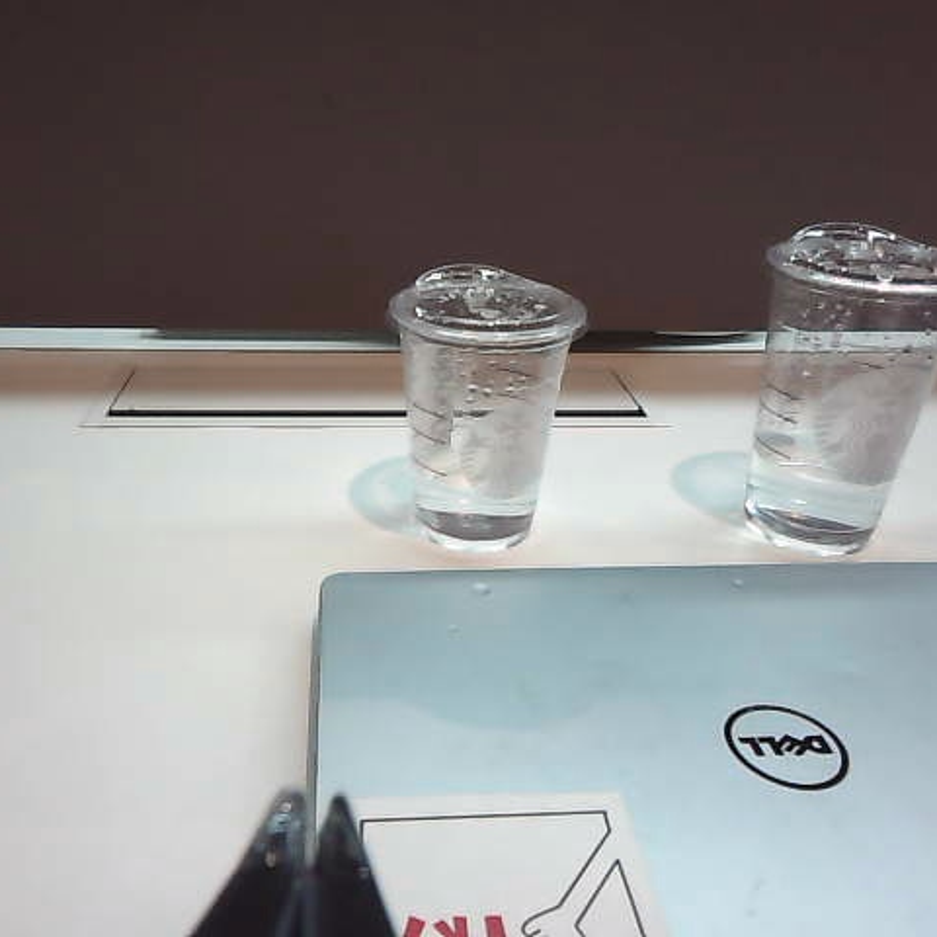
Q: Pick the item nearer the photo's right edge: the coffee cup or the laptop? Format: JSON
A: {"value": "the laptop"}
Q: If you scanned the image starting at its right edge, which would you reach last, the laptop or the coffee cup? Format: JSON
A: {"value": "the coffee cup"}
